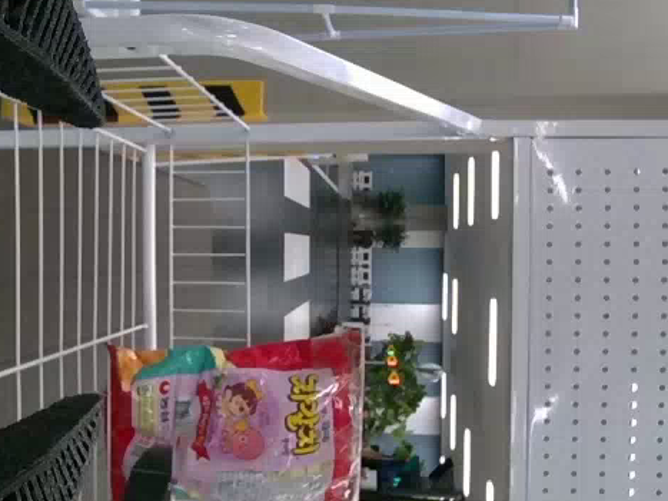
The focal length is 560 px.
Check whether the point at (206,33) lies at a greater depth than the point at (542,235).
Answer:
No
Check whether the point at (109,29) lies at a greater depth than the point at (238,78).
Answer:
No
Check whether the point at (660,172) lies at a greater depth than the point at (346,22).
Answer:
No
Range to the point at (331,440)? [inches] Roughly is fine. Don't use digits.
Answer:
Nineteen inches
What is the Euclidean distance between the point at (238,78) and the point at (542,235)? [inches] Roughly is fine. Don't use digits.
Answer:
Forty-nine inches
